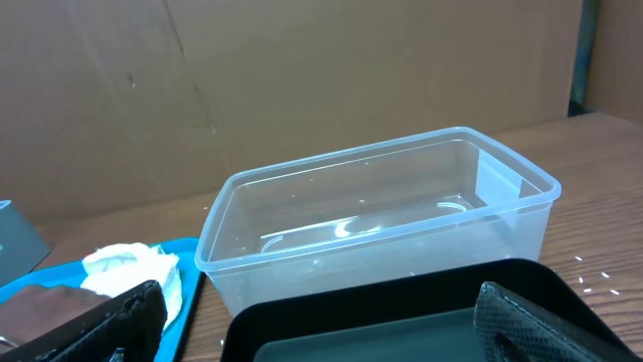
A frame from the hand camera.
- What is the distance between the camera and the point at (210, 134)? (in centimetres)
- About 59.6 centimetres.
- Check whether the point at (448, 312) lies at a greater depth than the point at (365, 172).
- No.
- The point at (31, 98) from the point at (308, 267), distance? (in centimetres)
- About 58.6 centimetres.
